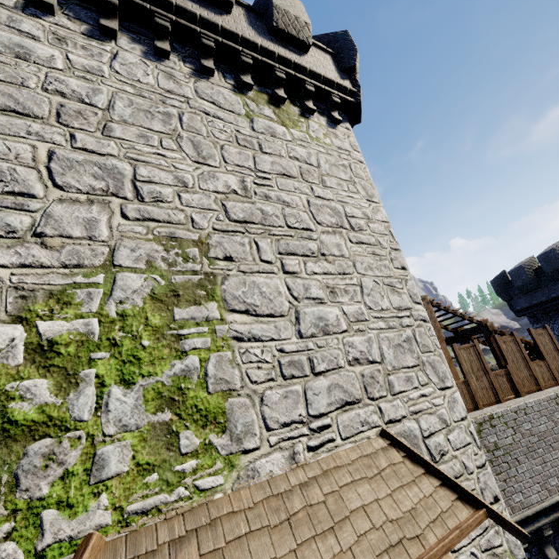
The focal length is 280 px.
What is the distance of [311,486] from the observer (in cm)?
381

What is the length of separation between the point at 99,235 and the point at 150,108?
3.01 meters

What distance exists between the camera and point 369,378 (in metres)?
5.26

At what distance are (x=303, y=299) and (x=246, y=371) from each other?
1736 millimetres

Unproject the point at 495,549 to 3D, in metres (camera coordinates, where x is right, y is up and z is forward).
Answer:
(3.79, -4.74, 5.01)

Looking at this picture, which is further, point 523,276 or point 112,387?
point 523,276

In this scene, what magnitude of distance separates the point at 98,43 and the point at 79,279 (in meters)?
5.01

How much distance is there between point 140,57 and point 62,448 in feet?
23.2

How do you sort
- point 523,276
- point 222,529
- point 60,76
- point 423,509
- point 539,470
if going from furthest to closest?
point 523,276, point 539,470, point 60,76, point 423,509, point 222,529

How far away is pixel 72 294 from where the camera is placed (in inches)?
140

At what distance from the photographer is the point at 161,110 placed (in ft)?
18.2

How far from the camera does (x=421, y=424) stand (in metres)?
5.40

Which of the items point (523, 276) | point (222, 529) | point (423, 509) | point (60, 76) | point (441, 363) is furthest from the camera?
point (523, 276)

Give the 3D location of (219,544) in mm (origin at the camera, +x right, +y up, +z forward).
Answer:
(-632, -2812, 3037)

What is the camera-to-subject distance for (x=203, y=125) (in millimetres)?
5955

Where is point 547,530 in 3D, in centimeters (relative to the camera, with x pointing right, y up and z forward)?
(753, -703, 800)

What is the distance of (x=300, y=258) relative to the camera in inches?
224

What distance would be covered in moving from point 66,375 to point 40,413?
16.0 inches

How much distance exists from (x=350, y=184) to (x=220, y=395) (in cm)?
631

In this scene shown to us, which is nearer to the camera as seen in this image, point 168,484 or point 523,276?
point 168,484

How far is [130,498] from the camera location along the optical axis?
3038 mm

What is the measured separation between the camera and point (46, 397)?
10.0ft

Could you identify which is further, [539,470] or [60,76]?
[539,470]
